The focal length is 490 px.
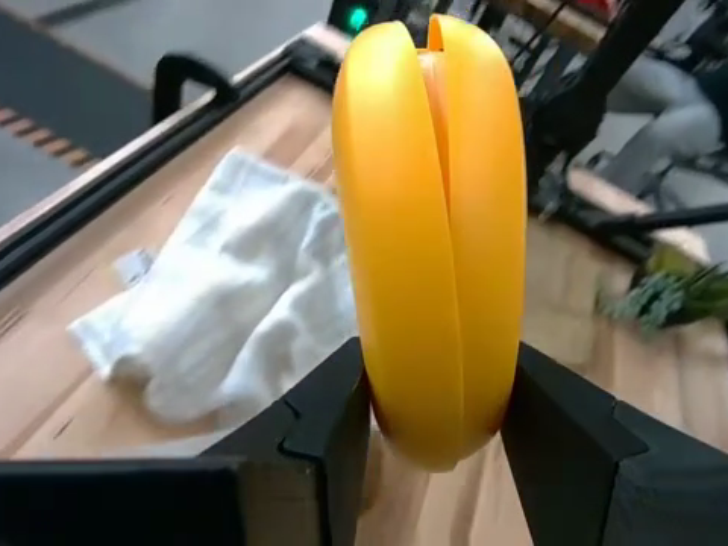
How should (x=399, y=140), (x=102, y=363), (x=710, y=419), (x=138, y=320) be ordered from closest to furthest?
(x=399, y=140) → (x=138, y=320) → (x=102, y=363) → (x=710, y=419)

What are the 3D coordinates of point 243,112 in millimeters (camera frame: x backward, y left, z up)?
(-632, 151, 202)

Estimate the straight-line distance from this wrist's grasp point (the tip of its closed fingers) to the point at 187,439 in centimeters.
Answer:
32.1

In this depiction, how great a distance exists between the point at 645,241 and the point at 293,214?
54.5 centimetres

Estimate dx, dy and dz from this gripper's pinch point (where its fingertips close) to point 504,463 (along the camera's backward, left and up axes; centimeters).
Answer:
(-32.5, -11.0, -15.2)

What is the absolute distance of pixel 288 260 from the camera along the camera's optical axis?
446mm

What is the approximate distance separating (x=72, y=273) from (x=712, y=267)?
683mm

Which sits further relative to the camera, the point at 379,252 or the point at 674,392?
the point at 674,392

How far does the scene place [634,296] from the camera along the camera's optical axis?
0.606m

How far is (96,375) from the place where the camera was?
14.95 inches

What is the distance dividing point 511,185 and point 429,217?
15mm

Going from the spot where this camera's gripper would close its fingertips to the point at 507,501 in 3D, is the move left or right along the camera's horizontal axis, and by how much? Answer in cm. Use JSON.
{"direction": "right", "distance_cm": 10.6}

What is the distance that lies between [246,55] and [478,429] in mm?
2690

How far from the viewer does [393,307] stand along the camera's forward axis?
7.7cm

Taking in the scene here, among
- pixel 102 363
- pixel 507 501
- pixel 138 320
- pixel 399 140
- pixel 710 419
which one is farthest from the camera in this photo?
pixel 710 419

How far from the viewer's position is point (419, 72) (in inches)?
3.04

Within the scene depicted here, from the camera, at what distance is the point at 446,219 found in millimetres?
73

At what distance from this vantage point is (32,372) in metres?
0.365

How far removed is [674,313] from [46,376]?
64.5 cm

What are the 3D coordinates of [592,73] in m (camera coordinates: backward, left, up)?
(-0.592, -0.284, 0.248)

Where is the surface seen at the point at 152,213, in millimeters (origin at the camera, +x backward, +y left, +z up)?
(-485, 202, 58)

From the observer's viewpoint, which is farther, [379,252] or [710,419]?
[710,419]

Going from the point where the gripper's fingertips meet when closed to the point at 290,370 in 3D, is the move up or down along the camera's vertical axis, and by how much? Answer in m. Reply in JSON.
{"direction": "down", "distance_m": 0.056}

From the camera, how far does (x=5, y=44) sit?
1.953 m

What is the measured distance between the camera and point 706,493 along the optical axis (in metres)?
0.043

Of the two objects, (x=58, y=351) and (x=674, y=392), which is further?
(x=674, y=392)

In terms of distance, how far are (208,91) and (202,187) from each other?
0.158 meters
